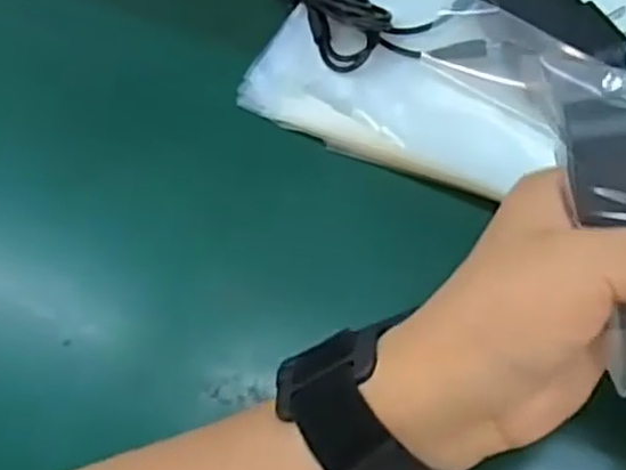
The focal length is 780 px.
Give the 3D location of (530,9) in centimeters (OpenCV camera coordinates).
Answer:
(9.9, -10.3, 33.8)

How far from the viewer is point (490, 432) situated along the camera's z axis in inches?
9.42

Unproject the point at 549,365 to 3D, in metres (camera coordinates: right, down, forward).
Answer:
(0.068, 0.038, 0.222)

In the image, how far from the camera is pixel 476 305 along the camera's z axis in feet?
0.741

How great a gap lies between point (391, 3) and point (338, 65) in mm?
44

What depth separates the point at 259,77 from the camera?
0.396 meters

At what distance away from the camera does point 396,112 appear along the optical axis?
0.364 metres

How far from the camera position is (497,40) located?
13.78 inches

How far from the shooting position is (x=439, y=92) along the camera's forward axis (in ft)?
1.188

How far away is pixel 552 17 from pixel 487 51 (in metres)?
0.036

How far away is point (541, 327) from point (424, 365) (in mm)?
37

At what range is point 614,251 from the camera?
0.682 ft

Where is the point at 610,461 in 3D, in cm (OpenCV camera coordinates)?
(12.0, 9.1, 31.2)

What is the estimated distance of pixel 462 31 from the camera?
359mm

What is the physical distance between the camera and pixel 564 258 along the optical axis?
0.211m
